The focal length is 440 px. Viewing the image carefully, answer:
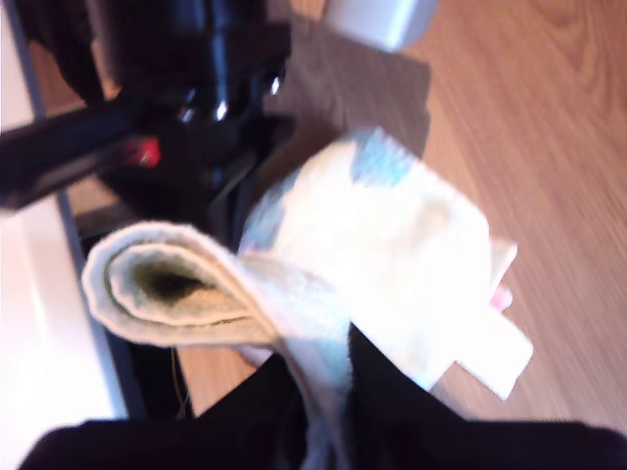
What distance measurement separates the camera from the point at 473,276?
0.232 meters

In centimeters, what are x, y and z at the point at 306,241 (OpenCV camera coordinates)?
(-0.7, 0.2, 23.1)

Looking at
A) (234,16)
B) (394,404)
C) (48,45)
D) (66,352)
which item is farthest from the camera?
(48,45)

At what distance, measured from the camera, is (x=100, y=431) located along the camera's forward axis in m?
0.055

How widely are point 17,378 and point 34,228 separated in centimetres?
6.9

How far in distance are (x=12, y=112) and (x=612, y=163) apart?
330 mm

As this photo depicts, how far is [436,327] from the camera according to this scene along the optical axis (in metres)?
0.230

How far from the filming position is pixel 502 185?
9.85 inches

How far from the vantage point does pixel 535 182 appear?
253 millimetres

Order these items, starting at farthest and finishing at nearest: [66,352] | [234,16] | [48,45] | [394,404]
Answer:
1. [48,45]
2. [66,352]
3. [234,16]
4. [394,404]

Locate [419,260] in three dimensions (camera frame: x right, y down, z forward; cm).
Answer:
(5.4, 1.3, 24.1)

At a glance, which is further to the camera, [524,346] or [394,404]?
[524,346]

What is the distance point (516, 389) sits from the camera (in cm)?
22.5

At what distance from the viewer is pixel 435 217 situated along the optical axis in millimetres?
241

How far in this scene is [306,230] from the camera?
23.3 cm

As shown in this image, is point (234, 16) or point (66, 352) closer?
point (234, 16)

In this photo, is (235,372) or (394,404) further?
(235,372)

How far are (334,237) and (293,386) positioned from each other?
15.1cm

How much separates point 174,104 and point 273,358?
0.086m

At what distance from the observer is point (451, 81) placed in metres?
0.261

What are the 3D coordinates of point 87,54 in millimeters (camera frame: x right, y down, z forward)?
(-126, -99, 241)

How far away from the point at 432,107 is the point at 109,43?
0.177 meters

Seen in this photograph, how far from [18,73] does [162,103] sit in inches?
5.66
